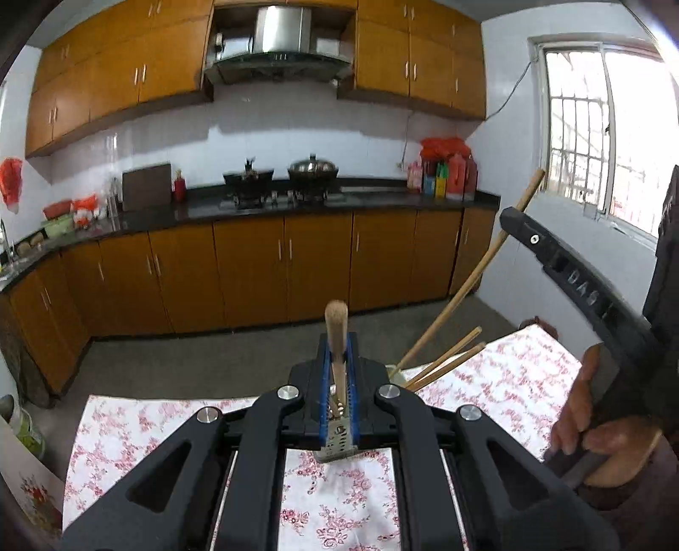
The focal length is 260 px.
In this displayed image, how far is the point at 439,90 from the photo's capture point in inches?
53.66

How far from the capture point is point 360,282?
1.595m

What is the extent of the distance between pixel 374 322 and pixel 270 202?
98.2cm

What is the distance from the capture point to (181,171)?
4.795 ft

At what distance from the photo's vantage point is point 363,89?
1.307m

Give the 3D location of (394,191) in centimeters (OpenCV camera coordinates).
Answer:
(41.9, -62.5, 185.8)

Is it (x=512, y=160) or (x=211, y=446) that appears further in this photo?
(x=512, y=160)

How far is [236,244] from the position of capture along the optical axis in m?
1.270

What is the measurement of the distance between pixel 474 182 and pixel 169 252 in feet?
6.957

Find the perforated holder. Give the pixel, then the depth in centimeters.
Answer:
(338,441), 29.8 centimeters

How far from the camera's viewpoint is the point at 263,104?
4.739ft

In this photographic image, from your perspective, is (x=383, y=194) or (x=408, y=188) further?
(x=408, y=188)

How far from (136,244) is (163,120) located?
3.069 ft

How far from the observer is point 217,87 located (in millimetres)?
1290

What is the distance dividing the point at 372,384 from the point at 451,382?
48.4 cm

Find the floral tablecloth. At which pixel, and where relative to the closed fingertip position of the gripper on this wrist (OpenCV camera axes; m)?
[501, 382], offset (0.357, 0.199, 0.328)

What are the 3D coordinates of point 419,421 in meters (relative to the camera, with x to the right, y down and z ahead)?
(0.022, 0.040, 0.061)

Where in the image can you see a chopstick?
(336, 335)

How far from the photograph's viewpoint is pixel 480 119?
61.85 inches

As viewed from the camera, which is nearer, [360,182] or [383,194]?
[383,194]
